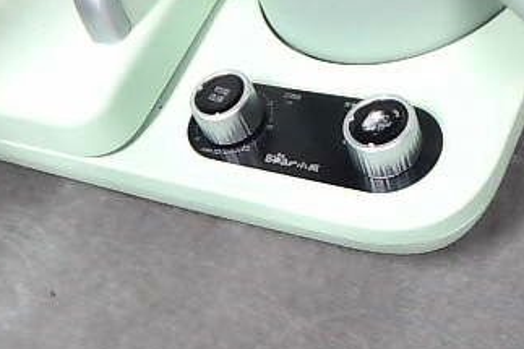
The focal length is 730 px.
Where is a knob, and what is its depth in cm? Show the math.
Pixel: (227, 106)
Opposite edges: (209, 77), (245, 140)
Size in pixels = √((245 - 209)² + (140 - 77)²) = 73 px
True size ≈ 3.7 cm
Depth = focal length · true size / size in pixels = 730 · 3.7 / 73 = 37.0 cm
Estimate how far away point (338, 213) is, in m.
0.34
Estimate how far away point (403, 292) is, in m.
0.36
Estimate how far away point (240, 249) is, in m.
0.41
